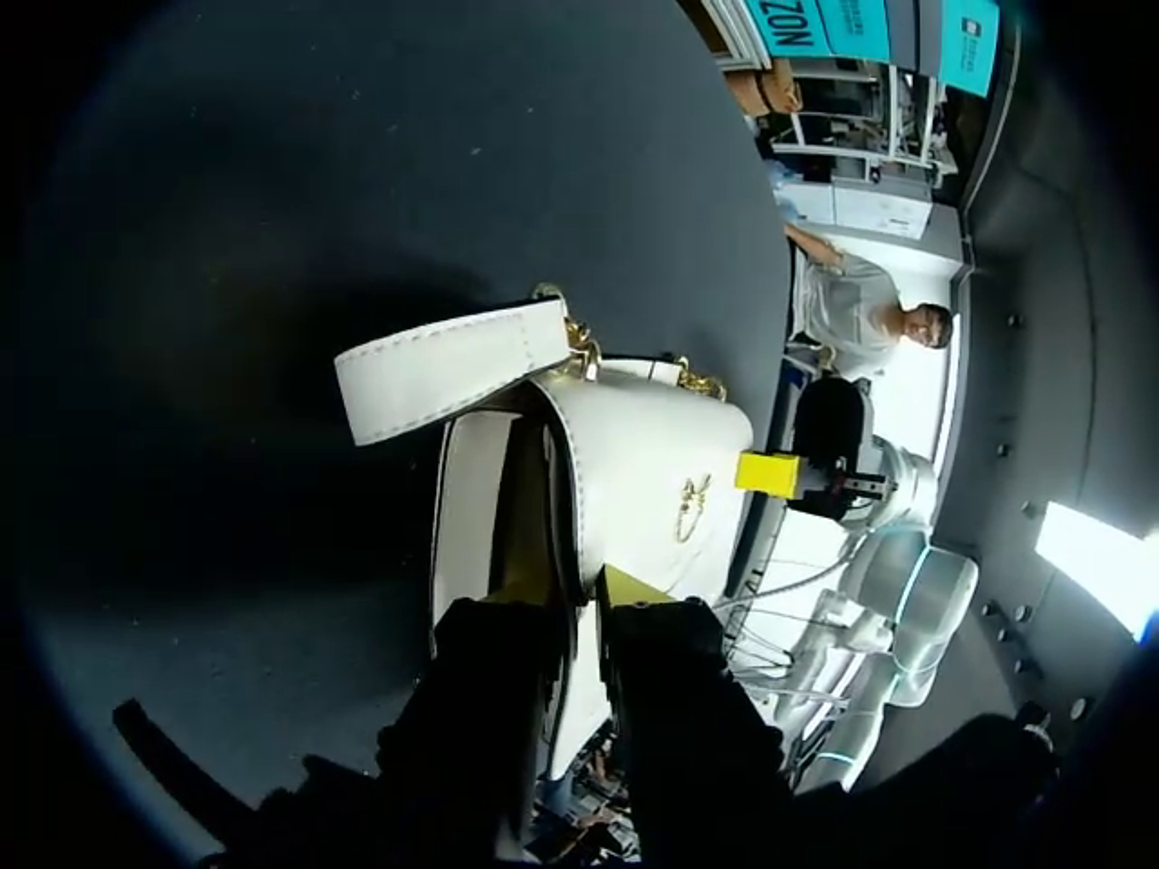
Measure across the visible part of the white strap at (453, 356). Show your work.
Physical size ≈ 1.7 cm
Opposite edges: (442, 322), (470, 407)
Size in the image = sqrt((470 - 442)^2 + (407 - 322)^2) = 89 px
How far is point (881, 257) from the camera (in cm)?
329.8
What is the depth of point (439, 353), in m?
0.065
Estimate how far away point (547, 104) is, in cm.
10.8
